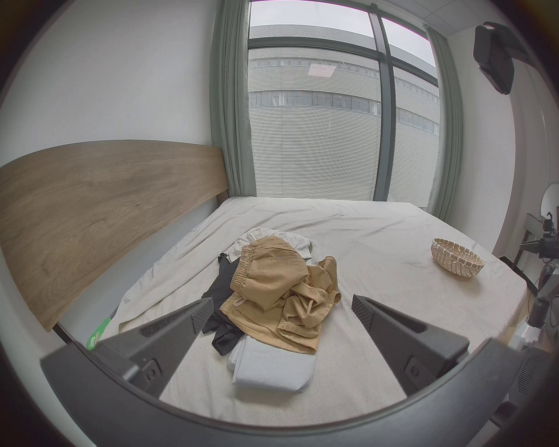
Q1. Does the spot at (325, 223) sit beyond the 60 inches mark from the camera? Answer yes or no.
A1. No

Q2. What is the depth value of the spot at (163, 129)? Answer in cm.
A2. Approx. 58.3 centimetres

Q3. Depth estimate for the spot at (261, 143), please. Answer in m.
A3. Approx. 1.344 metres

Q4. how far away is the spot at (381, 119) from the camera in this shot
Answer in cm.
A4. Approx. 117.7 centimetres

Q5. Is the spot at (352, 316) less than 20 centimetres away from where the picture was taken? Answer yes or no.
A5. No

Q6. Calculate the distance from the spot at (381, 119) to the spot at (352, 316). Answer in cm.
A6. Approx. 180.2 centimetres

